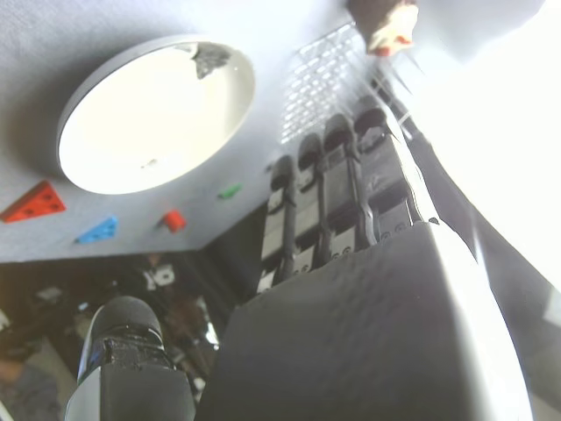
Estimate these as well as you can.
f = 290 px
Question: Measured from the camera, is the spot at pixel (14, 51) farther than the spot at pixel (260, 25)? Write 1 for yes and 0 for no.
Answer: 0

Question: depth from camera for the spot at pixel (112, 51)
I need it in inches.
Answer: 7.5 inches.

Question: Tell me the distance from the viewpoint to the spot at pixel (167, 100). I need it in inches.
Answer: 10.5 inches.

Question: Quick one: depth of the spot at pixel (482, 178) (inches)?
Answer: 20.9 inches.

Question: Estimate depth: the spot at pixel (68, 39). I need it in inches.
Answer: 6.5 inches.

